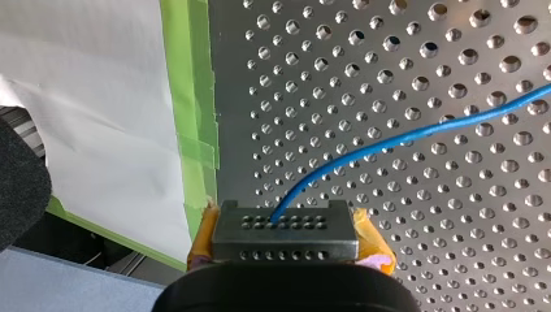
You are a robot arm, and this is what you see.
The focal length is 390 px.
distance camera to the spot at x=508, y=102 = 21 cm.
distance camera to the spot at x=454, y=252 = 29 cm.
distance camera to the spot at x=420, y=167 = 26 cm.
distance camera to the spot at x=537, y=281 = 27 cm.
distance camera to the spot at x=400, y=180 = 27 cm.
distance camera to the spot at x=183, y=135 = 35 cm.
